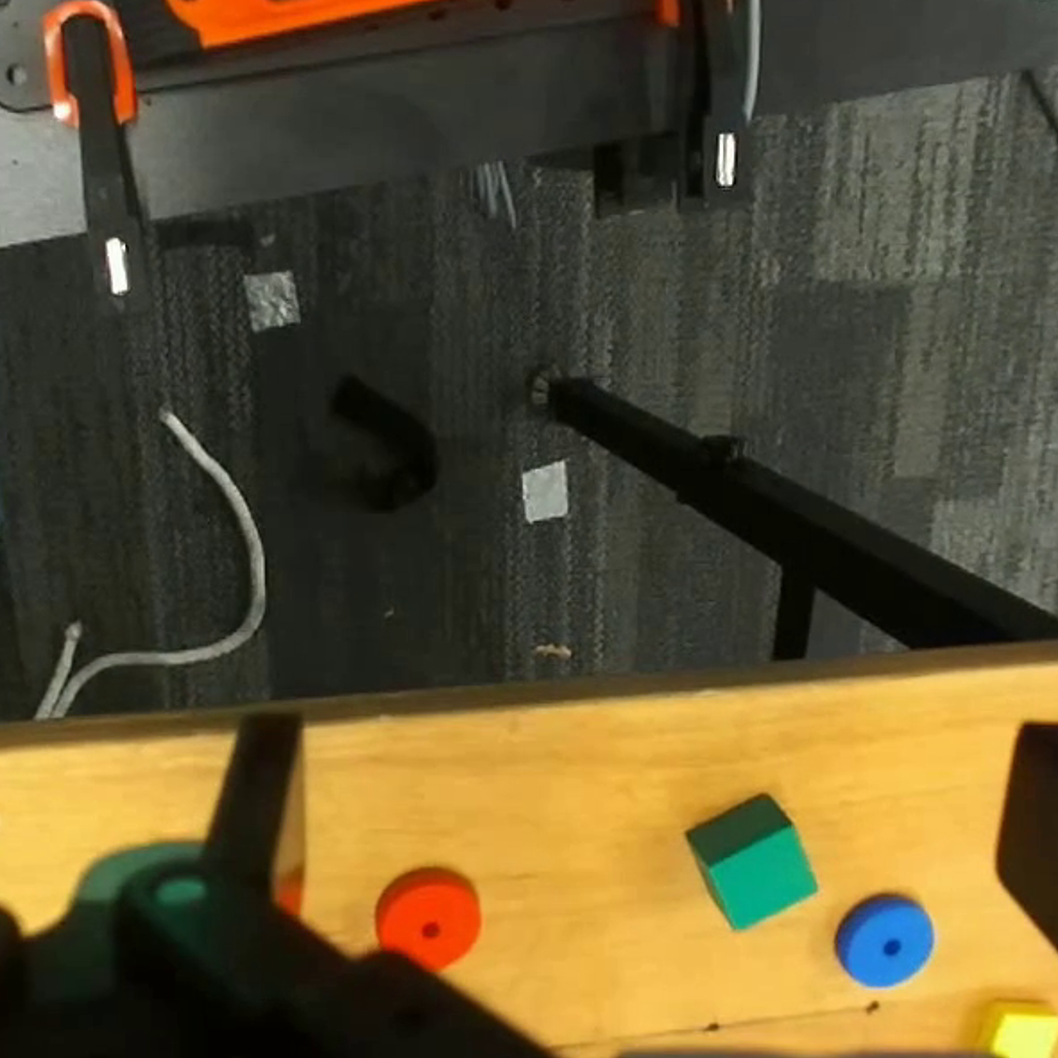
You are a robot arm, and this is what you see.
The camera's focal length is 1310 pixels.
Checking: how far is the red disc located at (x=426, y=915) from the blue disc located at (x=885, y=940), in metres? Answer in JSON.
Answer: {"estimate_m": 0.183}
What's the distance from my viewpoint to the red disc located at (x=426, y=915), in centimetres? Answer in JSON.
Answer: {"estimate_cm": 45.5}
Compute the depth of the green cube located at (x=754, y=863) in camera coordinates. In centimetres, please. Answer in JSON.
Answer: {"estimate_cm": 45.9}
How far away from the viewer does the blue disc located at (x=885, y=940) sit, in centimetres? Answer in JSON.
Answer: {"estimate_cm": 50.1}
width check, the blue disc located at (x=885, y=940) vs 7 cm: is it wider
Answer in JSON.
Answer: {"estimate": false}
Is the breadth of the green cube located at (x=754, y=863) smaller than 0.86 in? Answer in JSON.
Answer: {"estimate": false}
